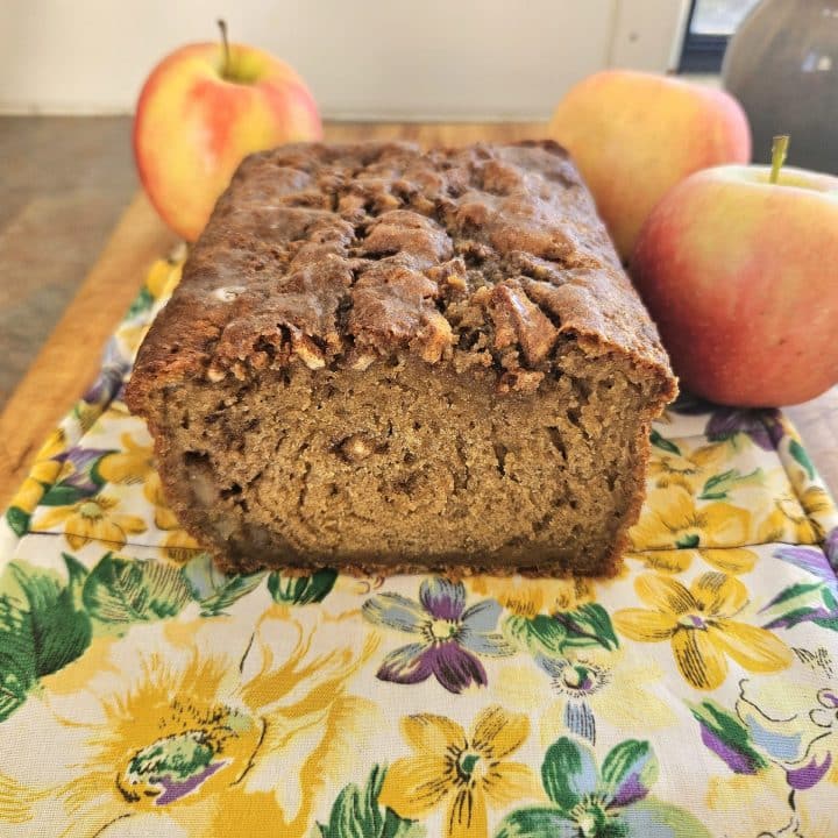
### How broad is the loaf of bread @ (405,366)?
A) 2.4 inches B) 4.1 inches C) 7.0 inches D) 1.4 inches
B

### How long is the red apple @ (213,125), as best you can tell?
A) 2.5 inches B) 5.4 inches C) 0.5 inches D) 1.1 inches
A

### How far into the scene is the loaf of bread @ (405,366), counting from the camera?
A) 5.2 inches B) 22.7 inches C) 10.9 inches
C

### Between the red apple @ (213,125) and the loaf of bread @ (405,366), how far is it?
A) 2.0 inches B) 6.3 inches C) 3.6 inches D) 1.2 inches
B

